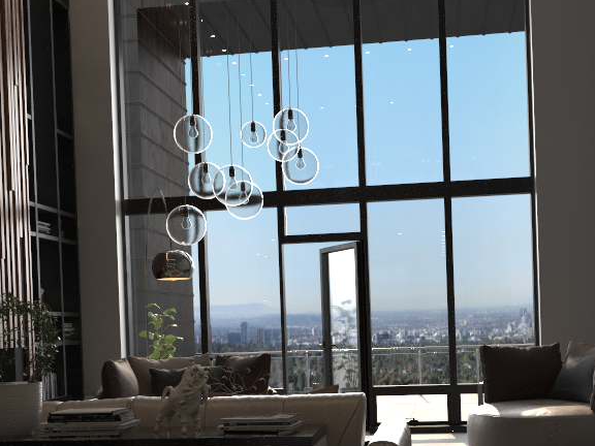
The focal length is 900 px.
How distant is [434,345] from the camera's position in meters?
9.15

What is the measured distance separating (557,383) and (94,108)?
547 centimetres

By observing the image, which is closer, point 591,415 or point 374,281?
point 591,415

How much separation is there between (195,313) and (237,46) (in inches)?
111

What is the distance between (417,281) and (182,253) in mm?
3236

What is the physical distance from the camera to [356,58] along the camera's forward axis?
9.49 m

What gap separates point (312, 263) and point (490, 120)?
59.5 feet

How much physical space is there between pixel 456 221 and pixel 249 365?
292 cm

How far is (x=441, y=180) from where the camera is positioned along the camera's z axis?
30.6ft

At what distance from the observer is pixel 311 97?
963 cm

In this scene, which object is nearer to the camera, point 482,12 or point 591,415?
point 591,415

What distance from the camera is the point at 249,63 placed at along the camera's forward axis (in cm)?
978

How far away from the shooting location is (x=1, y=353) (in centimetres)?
763

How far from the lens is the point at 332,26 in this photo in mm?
9686

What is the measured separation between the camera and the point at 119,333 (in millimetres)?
9412

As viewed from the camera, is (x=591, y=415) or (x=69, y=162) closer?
(x=591, y=415)

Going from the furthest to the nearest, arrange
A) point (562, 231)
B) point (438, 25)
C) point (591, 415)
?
1. point (438, 25)
2. point (562, 231)
3. point (591, 415)

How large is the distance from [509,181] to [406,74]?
1.53 m

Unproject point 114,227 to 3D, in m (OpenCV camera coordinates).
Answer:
(-1.91, 0.06, 9.54)

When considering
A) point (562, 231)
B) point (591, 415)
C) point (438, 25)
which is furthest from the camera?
point (438, 25)

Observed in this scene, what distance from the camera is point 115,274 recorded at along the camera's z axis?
949 centimetres

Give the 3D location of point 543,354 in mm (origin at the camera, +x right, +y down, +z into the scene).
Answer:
(2134, 1136, 7716)

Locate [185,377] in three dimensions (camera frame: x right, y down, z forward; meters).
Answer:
(-0.43, 0.59, 3.40)
